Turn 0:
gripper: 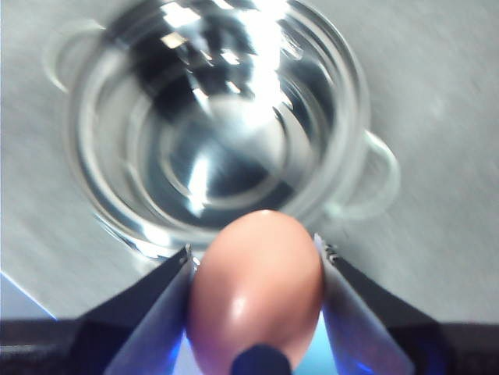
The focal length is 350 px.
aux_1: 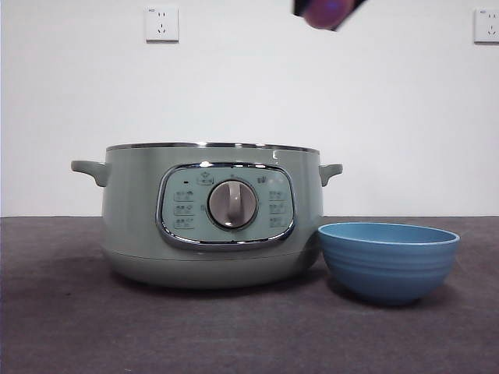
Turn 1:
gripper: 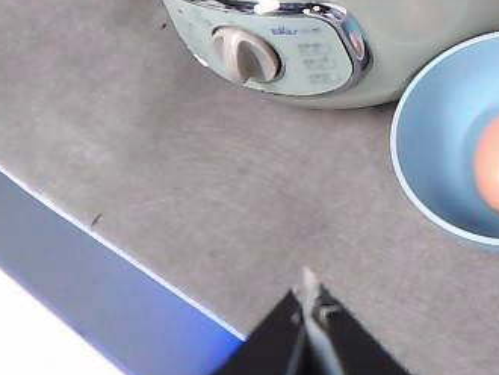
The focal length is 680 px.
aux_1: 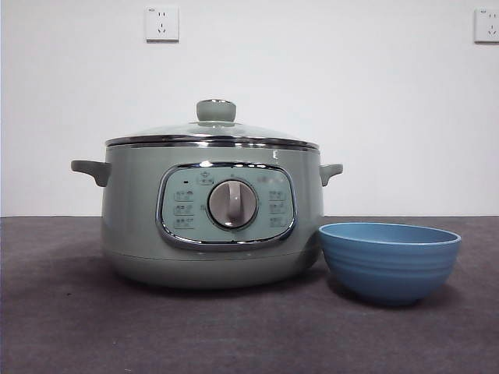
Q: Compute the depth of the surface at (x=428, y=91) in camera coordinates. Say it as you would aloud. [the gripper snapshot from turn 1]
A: thirty-five centimetres
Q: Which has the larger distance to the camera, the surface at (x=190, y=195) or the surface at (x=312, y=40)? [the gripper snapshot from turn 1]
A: the surface at (x=190, y=195)
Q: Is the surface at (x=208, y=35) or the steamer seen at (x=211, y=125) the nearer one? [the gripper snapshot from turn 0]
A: the surface at (x=208, y=35)
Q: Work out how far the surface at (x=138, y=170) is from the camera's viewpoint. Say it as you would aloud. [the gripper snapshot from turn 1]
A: forty-six centimetres
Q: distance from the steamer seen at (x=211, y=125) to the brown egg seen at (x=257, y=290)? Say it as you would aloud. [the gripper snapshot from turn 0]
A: thirty centimetres
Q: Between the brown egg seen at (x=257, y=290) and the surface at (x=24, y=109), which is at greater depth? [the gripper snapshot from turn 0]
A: the surface at (x=24, y=109)
